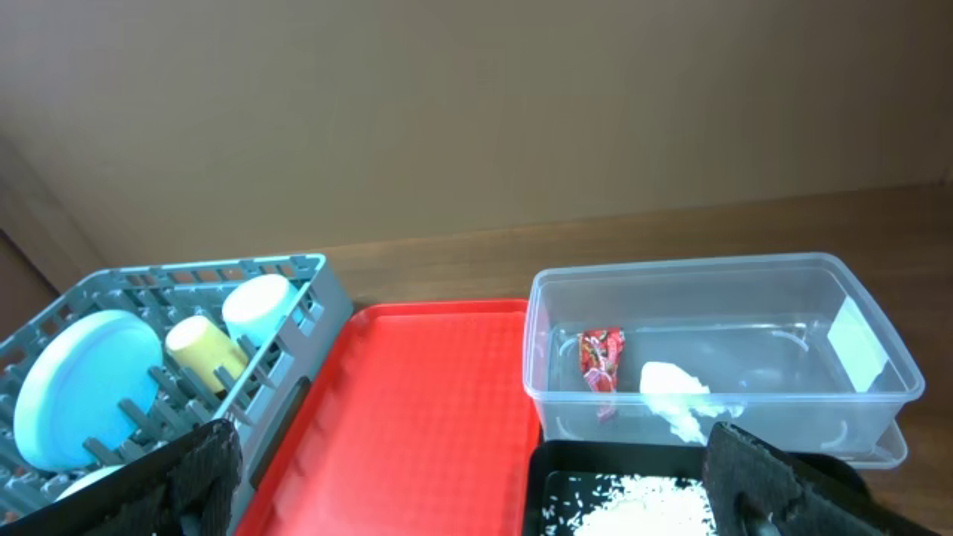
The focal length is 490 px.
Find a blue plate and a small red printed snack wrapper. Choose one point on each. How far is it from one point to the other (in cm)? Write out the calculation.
Blue plate: pixel (91, 367), depth ≈ 51.6 cm
Small red printed snack wrapper: pixel (600, 341), depth ≈ 58.0 cm
Difference in the image plane ≈ 56.5 cm
Depth difference = 58.0 − 51.6 = 6.4 cm
Distance = √(difference in the image plane² + depth difference²) = √(56.5² + 6.4²) = 56.9 cm
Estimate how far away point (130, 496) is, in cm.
6.5
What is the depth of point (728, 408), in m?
0.395
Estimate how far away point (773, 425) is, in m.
0.403
